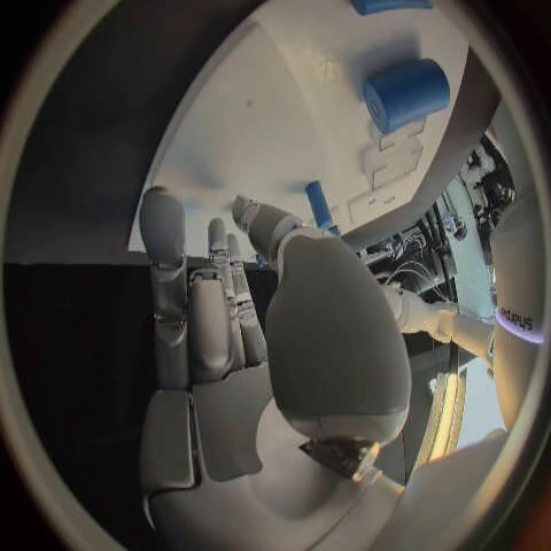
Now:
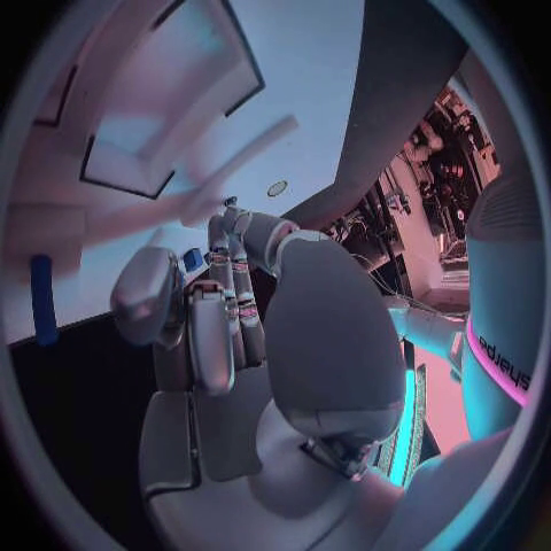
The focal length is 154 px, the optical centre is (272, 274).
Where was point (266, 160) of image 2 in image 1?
[393, 185]
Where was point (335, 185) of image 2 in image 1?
[410, 202]
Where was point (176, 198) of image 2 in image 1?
[358, 191]
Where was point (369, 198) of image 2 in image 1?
[428, 216]
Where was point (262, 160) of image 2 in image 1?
[392, 185]
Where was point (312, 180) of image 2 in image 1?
[402, 198]
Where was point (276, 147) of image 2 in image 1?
[399, 180]
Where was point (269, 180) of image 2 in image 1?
[388, 195]
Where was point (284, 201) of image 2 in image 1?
[385, 208]
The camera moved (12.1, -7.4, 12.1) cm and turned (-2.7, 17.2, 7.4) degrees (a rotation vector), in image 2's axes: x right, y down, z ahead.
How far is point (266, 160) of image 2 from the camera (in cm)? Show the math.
In image 1: (393, 185)
Lens distortion: too large to triangulate
Depth ≈ 10.8 cm
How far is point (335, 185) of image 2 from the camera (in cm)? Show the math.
In image 1: (410, 202)
Lens distortion: too large to triangulate
Depth ≈ 24.6 cm
